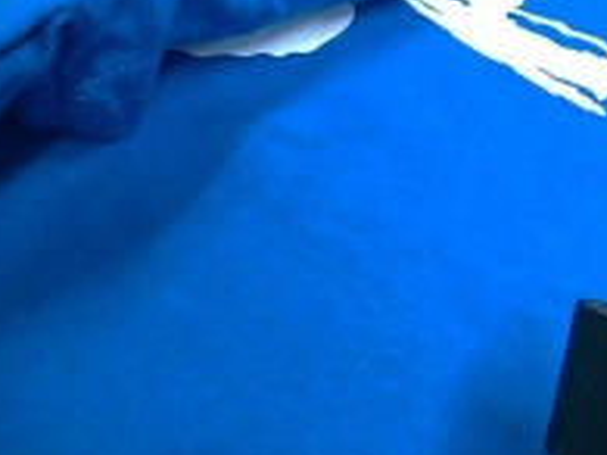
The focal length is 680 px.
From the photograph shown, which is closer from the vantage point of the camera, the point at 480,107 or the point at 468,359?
the point at 468,359

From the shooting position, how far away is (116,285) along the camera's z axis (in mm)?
91

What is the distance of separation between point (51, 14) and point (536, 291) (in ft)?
0.258

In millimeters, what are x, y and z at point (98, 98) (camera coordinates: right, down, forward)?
(-30, -19, 97)

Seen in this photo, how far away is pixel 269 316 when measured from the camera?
0.095 meters

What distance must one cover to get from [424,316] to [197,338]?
0.106 ft

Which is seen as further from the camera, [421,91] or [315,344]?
[421,91]

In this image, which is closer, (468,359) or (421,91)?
(468,359)

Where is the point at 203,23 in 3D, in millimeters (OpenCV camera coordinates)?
(-16, -32, 109)

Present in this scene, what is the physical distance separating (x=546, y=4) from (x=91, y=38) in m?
0.088

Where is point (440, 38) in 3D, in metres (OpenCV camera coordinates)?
(0.023, -0.033, 0.130)

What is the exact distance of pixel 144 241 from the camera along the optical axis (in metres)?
0.095

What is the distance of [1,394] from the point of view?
0.262 ft

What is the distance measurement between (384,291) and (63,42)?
0.057m

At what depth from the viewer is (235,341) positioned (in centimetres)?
9.2

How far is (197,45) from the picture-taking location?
0.115 m

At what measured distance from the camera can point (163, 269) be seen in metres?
0.094

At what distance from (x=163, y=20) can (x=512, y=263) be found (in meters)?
0.063

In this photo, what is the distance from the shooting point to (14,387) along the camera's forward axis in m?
0.081

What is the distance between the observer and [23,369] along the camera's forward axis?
0.082 m

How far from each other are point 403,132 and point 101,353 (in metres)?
0.060
